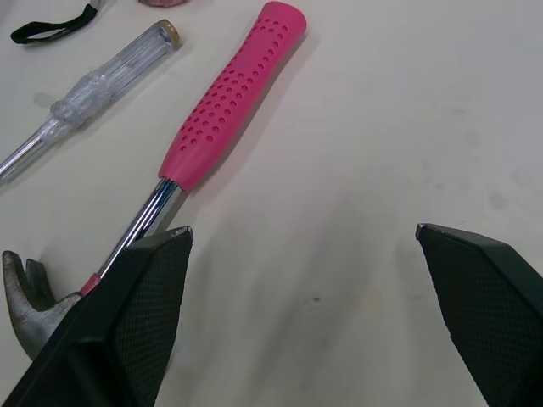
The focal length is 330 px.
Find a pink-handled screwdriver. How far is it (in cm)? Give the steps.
Pixel: (209, 127)
Endpoints: (174, 141), (212, 167)
Size in pixels = sqrt((212 - 174)^2 + (167 - 141)^2) = 46 px
True size: about 1.9 cm
Depth = focal length * true size / size in pixels = 330 * 1.9 / 46 = 13.6 cm
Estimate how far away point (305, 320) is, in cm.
11.8
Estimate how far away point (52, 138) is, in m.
0.157
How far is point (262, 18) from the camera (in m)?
0.156
